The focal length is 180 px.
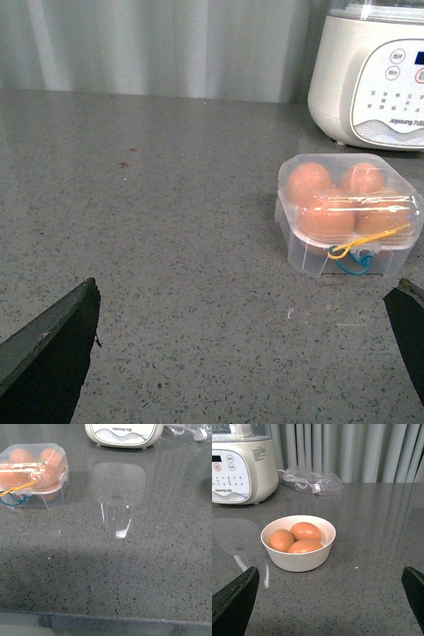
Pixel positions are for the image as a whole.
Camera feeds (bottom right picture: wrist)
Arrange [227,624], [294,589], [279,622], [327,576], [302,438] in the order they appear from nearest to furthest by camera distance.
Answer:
[227,624] < [279,622] < [294,589] < [327,576] < [302,438]

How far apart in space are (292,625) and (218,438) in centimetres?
43.0

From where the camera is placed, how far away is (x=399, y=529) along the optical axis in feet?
1.25

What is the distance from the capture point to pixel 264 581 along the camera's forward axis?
249 millimetres

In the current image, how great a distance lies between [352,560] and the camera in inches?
11.43

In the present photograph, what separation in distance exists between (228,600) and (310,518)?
0.26m

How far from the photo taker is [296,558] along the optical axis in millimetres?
235

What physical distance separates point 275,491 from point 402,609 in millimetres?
522

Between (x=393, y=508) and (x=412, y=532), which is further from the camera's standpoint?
(x=393, y=508)

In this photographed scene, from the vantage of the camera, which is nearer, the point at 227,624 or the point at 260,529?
the point at 227,624

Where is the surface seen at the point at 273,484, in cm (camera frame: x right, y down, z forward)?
(-13.3, -13.5, 52.0)

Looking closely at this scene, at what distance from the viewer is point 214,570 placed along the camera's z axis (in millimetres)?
267

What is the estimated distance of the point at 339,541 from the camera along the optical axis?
13.43 inches

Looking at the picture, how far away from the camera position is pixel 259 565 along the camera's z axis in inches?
10.92

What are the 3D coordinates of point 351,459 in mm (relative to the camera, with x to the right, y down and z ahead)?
(126, -270, 674)

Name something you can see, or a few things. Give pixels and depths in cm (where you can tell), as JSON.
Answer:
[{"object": "white cooker", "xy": [231, 463], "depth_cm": 40.4}, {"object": "bowl", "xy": [298, 542], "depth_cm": 25.9}, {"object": "crumpled clear bag", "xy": [310, 481]}]

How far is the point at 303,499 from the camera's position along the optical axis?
0.54 metres

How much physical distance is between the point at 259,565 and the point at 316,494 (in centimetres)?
35.9
